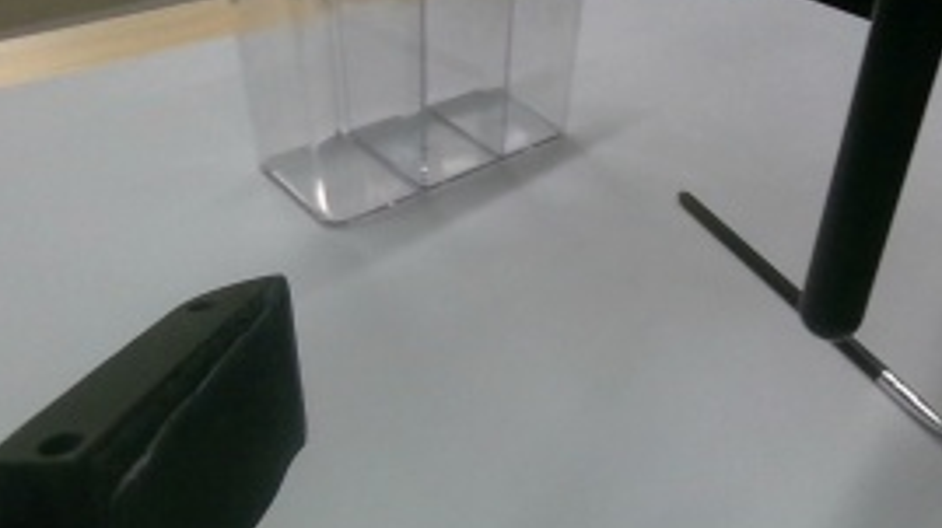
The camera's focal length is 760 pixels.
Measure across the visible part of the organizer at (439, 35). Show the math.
True size ≈ 13.1 cm
Edges: (246, 70), (580, 11)
Size in pixels = √((580 - 246)² + (70 - 11)²) = 339 px
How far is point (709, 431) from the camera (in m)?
0.23
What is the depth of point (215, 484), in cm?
7.2
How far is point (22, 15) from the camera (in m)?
1.28
